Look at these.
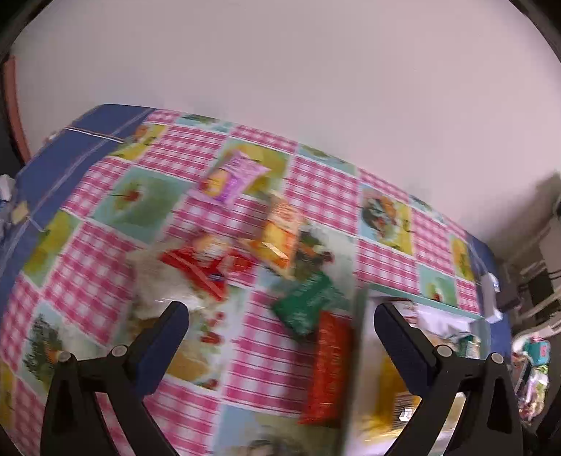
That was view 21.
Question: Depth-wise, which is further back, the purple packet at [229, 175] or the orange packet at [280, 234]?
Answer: purple packet

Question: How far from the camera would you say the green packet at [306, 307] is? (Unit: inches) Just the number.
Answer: 8.2

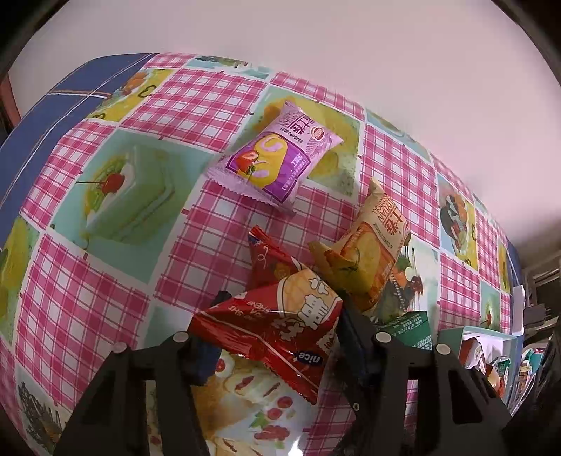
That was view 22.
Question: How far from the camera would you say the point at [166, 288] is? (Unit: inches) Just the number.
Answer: 4.6

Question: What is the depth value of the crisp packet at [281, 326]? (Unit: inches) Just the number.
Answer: 3.3

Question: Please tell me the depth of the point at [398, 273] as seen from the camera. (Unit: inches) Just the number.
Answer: 6.6

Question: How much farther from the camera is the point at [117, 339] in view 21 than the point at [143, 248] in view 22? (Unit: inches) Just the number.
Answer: 1.4

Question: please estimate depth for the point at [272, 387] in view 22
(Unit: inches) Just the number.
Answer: 4.4

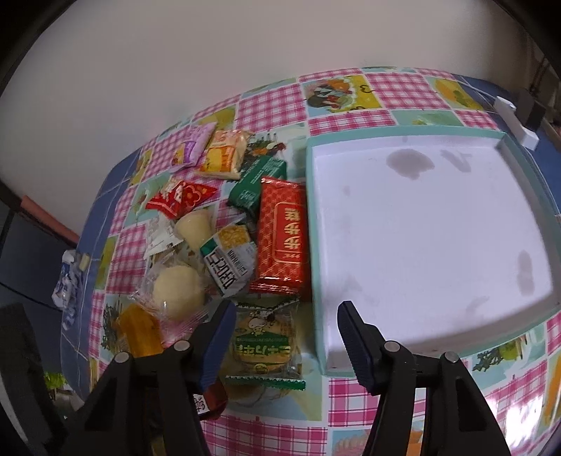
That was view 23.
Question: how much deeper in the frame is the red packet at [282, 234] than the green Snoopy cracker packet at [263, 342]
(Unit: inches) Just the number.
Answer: 1.2

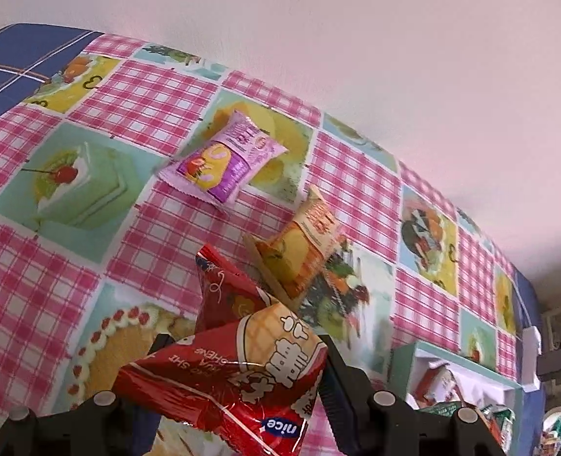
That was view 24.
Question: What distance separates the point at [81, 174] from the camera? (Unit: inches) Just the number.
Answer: 8.0

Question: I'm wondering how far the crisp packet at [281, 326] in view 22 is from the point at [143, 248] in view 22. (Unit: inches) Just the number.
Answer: 4.0

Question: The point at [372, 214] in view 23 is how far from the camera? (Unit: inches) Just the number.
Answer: 7.5

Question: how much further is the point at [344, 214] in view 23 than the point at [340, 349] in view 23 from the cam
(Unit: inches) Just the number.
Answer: 1.8

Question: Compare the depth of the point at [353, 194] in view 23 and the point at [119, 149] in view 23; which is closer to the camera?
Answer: point at [353, 194] in view 23

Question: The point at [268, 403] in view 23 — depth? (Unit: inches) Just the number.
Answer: 5.9

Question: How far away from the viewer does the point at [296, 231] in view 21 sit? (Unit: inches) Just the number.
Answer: 9.9

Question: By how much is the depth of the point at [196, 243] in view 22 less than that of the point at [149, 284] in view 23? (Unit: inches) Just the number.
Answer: 2.3

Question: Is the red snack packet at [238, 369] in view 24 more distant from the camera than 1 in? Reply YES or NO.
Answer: YES

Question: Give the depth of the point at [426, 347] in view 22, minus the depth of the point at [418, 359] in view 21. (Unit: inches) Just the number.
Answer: 2.4

